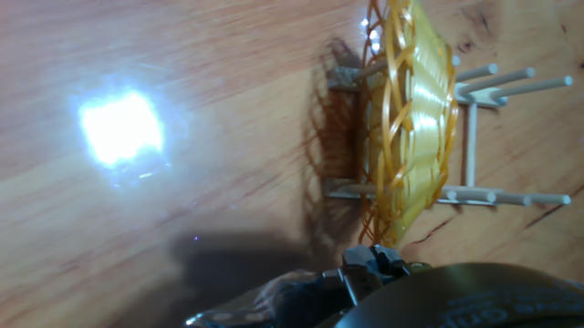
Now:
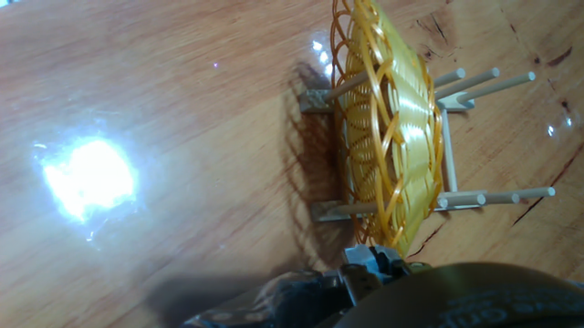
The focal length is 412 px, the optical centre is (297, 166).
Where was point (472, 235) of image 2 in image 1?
[481, 232]
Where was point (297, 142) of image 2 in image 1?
[319, 117]
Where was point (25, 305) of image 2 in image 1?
[48, 233]
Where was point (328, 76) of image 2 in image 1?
[361, 55]
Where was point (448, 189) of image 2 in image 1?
[464, 184]
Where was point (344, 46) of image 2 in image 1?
[379, 27]
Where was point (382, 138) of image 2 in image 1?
[391, 123]
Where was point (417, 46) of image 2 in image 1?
[457, 36]
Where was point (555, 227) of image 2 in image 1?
[569, 237]
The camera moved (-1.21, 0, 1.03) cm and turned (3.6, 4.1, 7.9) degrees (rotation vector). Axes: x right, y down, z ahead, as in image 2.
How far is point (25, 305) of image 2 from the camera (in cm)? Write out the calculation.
Match in image 1: (48, 233)
Lens distortion: small
Without the rotation = (48, 233) rotated by (-3.6, -4.1, -7.9) degrees = (16, 302)
Disparity in x = 16 - 25 = -9 px, too small to triangulate
Estimated depth: about 31.2 cm
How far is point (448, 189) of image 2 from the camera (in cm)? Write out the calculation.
Match in image 1: (464, 184)
Lens distortion: small
Without the rotation = (464, 184) rotated by (-3.6, -4.1, -7.9) degrees = (434, 189)
Disparity in x = 434 - 448 = -14 px
Pixels from centre = 434 - 297 = 137 px
Depth = (focal length * move right - pixels from centre * move ahead) / disparity = (412 * (-1.21) - 137 * 1.03) / (-14) = (-498.52 - 141.11) / (-14) = -639.63 / (-14) = 45.7 cm
